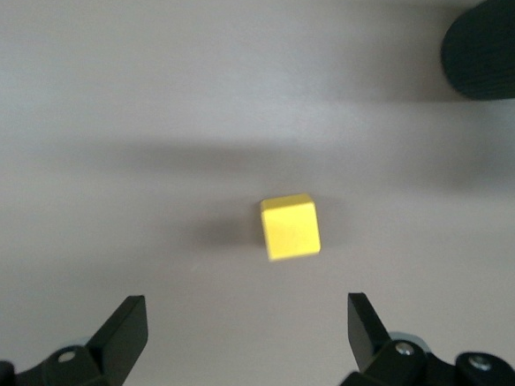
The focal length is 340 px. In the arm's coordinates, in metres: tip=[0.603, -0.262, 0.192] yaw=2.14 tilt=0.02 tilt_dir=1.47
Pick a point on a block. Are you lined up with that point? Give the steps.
Block: pixel (291, 226)
Where the gripper would land: (255, 206)
Error right in the picture ≈ 0.035 m
Error up in the picture ≈ -0.009 m
Picture right, in the arm's axes = (cos(yaw), sin(yaw)) = (cos(2.14), sin(2.14)) = (-0.539, 0.842)
Picture up, in the arm's axes = (-sin(yaw), cos(yaw)) = (-0.842, -0.539)
Move = error right · picture right + error up · picture up = 0.035 · (-0.539, 0.842) + (-0.009) · (-0.842, -0.539) = (-0.011, 0.034) m
Target = tip + move = (0.603, -0.262) + (-0.011, 0.034) = (0.592, -0.228) m
Length of the move = √((-0.011)² + 0.034²) = 0.036 m
Lined up (within 0.02 m)? 0.036 ≥ 0.02, so no
